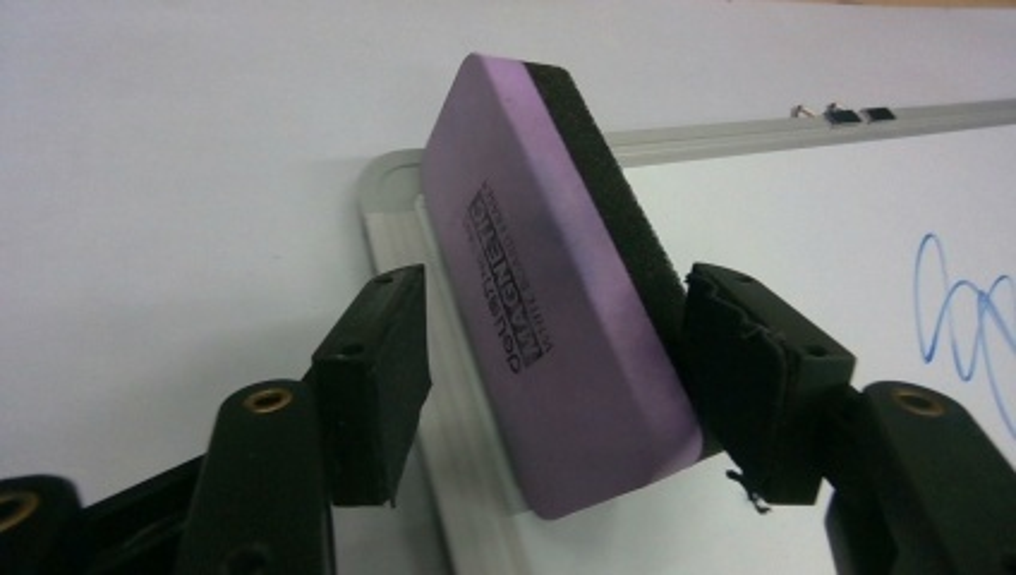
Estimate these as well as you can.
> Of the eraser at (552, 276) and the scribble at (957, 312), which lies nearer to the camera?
the eraser
